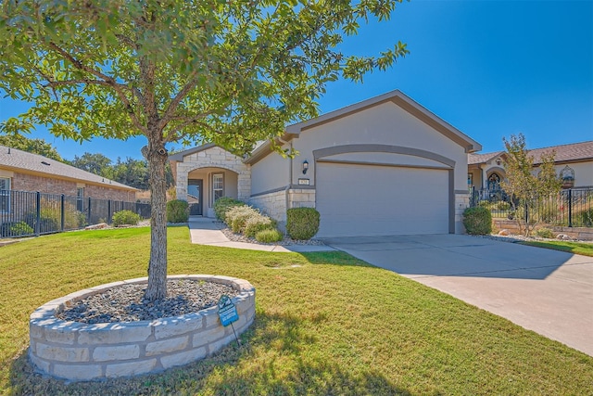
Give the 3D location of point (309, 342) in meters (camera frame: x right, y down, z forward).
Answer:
(0.13, 1.53, 3.23)

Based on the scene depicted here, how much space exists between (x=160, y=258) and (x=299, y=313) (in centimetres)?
182

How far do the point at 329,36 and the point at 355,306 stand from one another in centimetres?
347

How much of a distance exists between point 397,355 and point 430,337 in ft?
1.85

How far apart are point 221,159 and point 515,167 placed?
13.5m

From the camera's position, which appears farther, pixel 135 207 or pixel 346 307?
pixel 135 207

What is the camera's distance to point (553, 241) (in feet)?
34.7

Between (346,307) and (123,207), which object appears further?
(123,207)

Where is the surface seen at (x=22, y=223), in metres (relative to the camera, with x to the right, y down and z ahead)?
(-10.35, 0.95, 11.55)

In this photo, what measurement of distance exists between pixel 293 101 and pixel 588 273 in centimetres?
701

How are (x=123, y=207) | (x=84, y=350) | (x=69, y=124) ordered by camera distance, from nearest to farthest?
(x=84, y=350) < (x=69, y=124) < (x=123, y=207)

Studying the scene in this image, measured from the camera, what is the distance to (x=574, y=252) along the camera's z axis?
8.22m

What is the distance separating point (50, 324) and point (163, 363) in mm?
1069

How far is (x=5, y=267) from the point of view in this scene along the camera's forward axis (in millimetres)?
6090

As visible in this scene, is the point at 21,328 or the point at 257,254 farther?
the point at 257,254

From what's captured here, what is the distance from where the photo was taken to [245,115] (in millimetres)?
3873

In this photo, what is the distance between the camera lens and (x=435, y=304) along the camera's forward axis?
4156mm

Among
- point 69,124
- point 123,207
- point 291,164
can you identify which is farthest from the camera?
point 123,207

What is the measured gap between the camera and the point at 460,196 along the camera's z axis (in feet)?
39.4

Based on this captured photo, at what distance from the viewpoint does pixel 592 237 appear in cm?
1119

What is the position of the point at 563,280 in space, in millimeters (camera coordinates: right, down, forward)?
(4893, 1510, 5594)

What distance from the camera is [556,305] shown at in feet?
14.2

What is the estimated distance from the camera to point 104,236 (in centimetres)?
997
